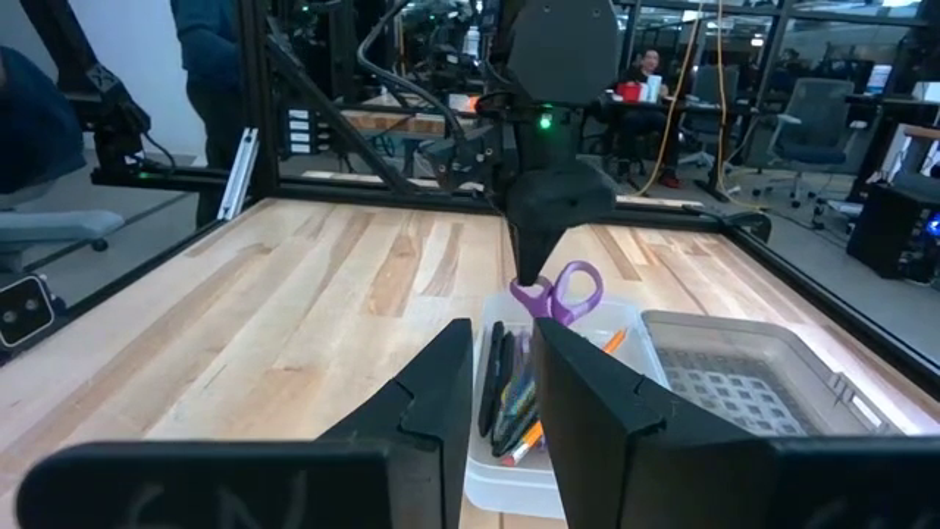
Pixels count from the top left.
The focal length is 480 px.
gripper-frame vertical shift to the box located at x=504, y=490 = down: 0.143 m
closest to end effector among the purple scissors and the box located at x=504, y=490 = the box
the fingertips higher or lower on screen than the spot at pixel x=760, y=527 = higher
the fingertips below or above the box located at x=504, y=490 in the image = above
